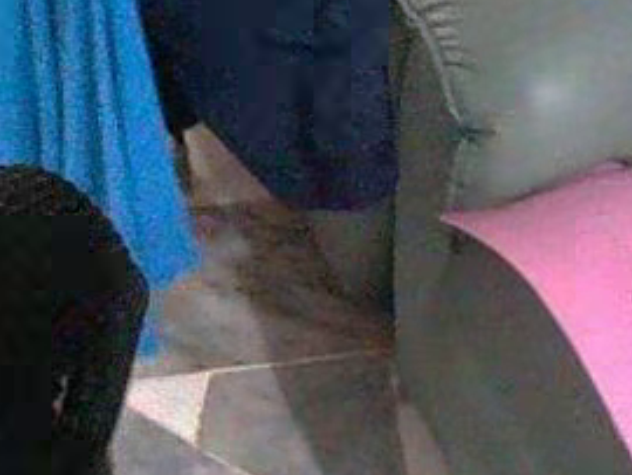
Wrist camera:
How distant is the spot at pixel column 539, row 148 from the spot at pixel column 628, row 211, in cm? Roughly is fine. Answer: Close to 7 centimeters.
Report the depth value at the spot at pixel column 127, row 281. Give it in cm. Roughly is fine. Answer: Maybe 11 centimeters.
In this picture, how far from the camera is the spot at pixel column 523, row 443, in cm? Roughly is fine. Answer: That's 63 centimeters.
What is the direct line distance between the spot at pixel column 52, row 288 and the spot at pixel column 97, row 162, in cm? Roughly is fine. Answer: 67 centimeters
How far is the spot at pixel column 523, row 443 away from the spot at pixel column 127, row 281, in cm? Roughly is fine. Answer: They're about 56 centimeters apart.
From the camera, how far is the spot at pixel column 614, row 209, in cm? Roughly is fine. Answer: Looks like 65 centimeters.
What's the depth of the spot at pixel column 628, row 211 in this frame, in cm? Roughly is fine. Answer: It's 65 centimeters away.
